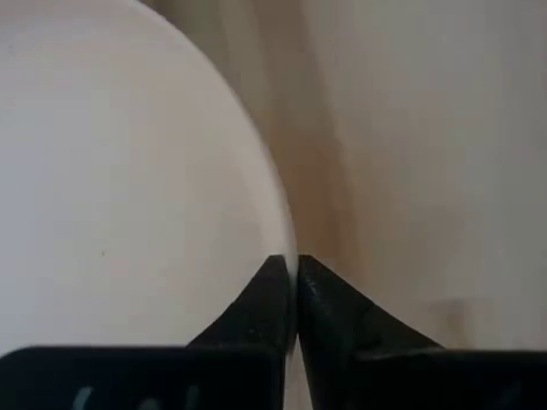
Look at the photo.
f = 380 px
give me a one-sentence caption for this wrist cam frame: A black gripper closes on the rim of a pale plate above a blurry light-coloured surface.
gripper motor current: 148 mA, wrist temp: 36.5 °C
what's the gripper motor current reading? The gripper motor current reads 148 mA.
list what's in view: pale plate, black gripper fingers, light tan surface
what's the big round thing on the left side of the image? a pale, off-white plate
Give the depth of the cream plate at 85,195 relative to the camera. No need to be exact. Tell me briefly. 140 mm or so.
